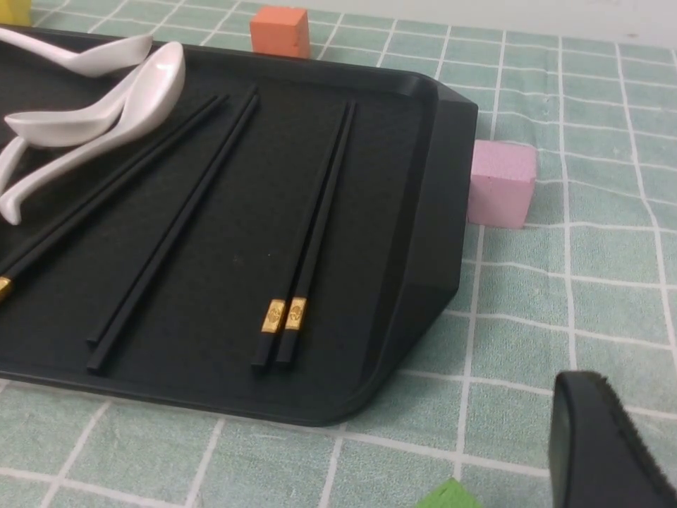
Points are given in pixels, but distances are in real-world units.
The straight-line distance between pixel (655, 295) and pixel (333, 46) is 0.377m.
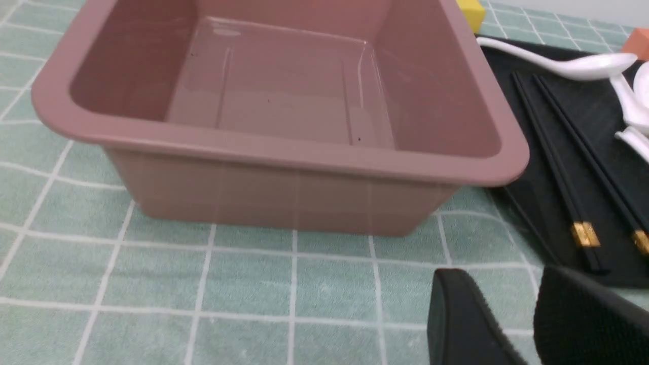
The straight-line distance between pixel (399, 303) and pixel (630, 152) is 0.281m.
